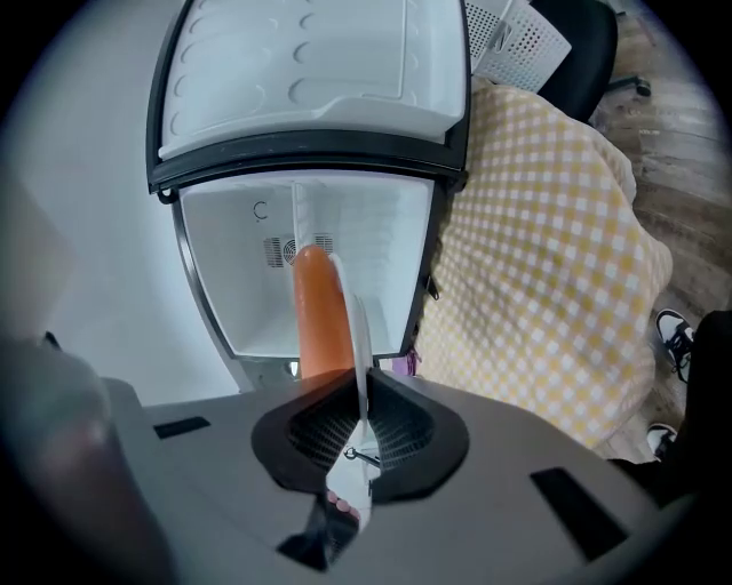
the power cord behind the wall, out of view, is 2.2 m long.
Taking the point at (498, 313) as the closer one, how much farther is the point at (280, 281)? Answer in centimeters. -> My estimate is 28.4 cm.
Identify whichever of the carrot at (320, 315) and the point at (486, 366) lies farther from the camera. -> That would be the point at (486, 366).
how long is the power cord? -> 2.2 m
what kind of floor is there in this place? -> it's a wood-look floor in a grayish brown tone.
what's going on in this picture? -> a gripper is holding a long orange object over an open, white-lined box with its lid up, next to a yellow and white checkered cloth.
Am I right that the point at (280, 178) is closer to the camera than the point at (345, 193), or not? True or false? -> True
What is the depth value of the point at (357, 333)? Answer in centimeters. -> Approximately 10.7 cm.
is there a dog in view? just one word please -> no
